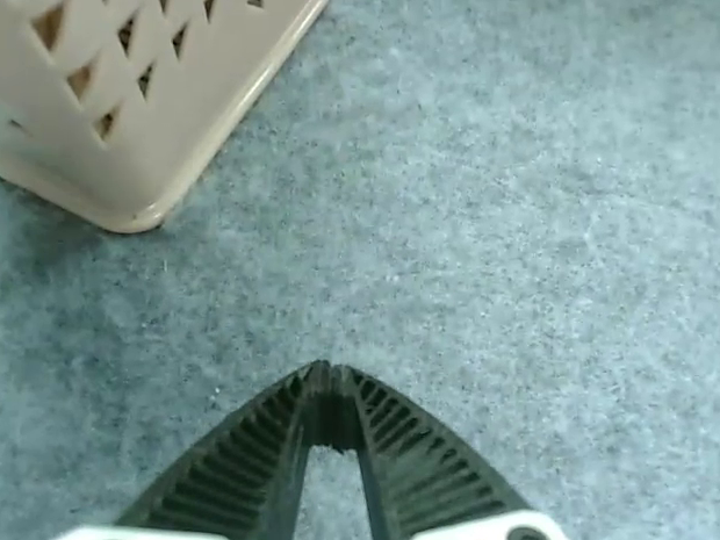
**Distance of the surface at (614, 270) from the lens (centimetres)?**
approximately 18.8 centimetres

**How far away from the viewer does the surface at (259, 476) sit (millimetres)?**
approximately 90 millimetres

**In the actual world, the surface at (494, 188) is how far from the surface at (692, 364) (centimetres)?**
approximately 9.2 centimetres

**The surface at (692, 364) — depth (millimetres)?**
approximately 178 millimetres

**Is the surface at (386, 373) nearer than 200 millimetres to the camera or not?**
yes

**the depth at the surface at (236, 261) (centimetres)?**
approximately 17.7 centimetres

